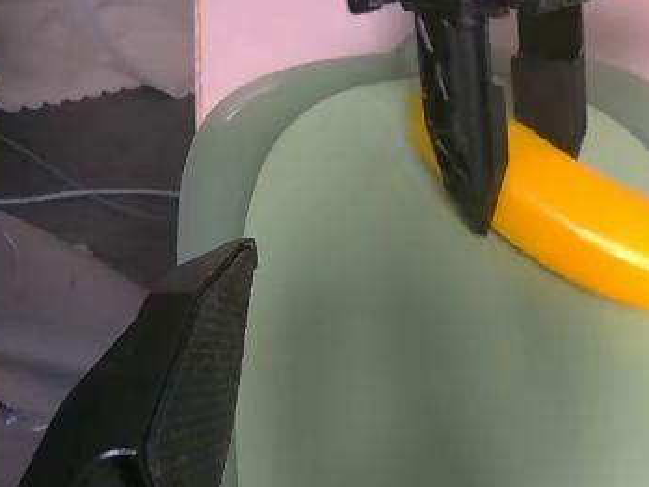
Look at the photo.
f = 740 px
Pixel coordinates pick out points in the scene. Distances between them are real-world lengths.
Prompt: Between the spot at (x=92, y=110) and the spot at (x=307, y=370), what's the distance? A rough figure will do. Reply in plain English.
Response: 105 cm

Prompt: Could you estimate how far the spot at (x=317, y=32) is from the camera? A rough figure will do. Reply in plain English.
Response: Approximately 34 cm.

Prompt: Please determine how far apart the banana at (x=607, y=250) and the spot at (x=642, y=378) are. A rough figure will do. Reply in plain English. (Use 'absent' if it's out of view.)
Response: Looks like 4 cm.

